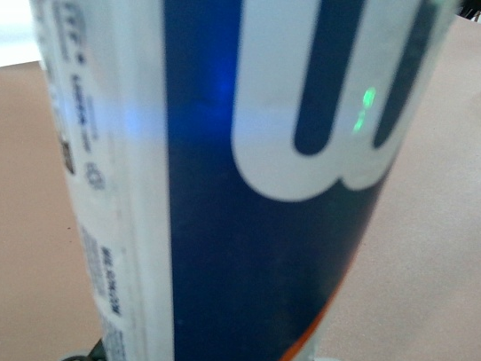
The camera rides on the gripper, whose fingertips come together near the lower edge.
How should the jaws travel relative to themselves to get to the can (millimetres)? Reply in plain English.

Expressed in the hand's own frame, the displacement to the can is 12 millimeters to the right, 85 millimeters up and 107 millimeters back.

